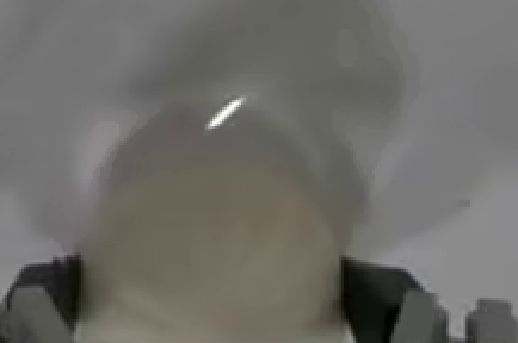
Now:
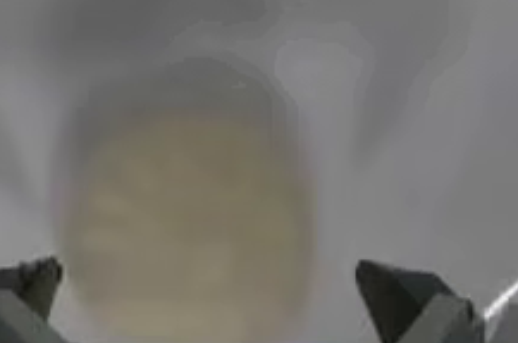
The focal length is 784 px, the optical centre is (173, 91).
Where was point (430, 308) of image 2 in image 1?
on the gripper
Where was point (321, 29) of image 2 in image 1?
out of view
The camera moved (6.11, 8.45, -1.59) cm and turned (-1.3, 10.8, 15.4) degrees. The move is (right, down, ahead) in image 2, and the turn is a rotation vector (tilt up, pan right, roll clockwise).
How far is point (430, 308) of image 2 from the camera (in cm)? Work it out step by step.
Same point in image 1: it moves with the camera, so can't triangulate
Depth ≈ 18.0 cm
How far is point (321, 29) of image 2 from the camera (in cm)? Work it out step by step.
Same point in image 1: out of view, so can't triangulate
Depth ≈ 27.5 cm
